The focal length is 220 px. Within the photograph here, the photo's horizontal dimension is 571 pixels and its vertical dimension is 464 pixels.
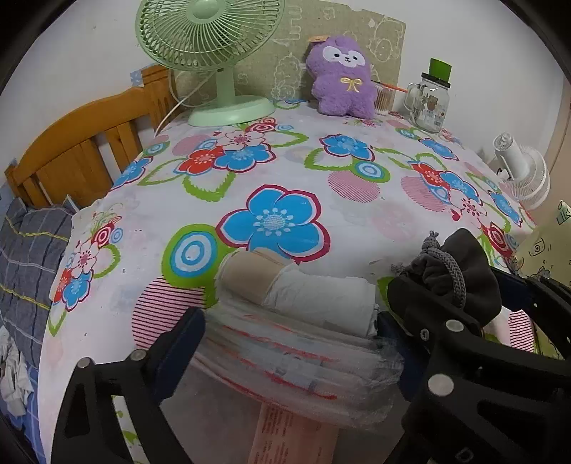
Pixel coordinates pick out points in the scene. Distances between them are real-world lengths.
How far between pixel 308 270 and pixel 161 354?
0.339ft

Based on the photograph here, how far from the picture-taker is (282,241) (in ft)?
0.526

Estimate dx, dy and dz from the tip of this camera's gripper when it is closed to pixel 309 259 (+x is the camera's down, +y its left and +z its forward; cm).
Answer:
(-2.8, -1.5, 2.0)

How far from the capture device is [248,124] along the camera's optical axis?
1.059ft

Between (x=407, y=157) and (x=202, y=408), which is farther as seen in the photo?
(x=407, y=157)

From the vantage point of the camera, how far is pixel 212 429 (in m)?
0.081

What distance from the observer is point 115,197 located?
0.199m

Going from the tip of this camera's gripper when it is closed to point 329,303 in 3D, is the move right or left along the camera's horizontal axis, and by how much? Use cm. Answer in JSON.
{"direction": "right", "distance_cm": 2.2}

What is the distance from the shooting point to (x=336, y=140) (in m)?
0.281

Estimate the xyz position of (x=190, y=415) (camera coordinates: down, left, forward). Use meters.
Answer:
(0.089, 0.052, 0.084)

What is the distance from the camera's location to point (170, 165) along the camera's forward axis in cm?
23.7

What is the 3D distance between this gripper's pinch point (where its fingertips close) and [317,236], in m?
0.060

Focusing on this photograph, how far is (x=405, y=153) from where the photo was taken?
0.274 meters

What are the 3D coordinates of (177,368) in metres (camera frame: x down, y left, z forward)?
(0.048, 0.044, 0.071)

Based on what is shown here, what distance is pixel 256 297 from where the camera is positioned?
0.121 metres

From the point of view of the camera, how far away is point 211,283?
13.7 cm

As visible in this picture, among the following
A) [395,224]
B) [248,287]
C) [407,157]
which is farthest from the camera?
[407,157]

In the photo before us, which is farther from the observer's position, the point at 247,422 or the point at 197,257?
the point at 197,257

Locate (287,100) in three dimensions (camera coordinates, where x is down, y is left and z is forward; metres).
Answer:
(-0.353, 0.002, 0.435)

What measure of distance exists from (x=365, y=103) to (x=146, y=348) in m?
0.485

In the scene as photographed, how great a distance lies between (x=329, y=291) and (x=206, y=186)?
161mm

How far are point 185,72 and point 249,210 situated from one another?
0.472m

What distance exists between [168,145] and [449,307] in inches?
14.88

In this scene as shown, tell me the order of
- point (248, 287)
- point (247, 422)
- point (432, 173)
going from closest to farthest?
point (247, 422), point (248, 287), point (432, 173)

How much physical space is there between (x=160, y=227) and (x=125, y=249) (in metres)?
0.038

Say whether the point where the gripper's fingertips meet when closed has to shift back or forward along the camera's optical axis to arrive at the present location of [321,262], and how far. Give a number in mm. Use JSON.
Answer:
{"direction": "forward", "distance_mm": 19}

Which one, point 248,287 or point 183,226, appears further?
point 183,226
